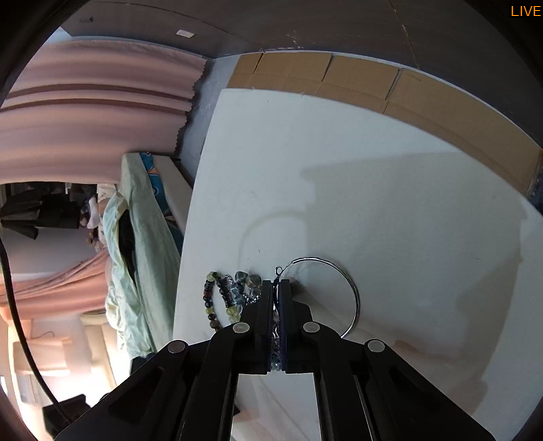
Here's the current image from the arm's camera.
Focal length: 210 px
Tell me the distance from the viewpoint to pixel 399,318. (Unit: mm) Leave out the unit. 76
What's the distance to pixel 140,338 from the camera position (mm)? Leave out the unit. 646
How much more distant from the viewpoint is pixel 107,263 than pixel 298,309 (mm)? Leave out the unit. 1299
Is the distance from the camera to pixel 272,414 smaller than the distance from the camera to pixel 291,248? nope
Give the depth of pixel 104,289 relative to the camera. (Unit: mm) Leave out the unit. 1615
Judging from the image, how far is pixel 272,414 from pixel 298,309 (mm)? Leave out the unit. 150
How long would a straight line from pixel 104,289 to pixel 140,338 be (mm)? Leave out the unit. 1596
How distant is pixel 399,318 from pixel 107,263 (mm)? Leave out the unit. 2029
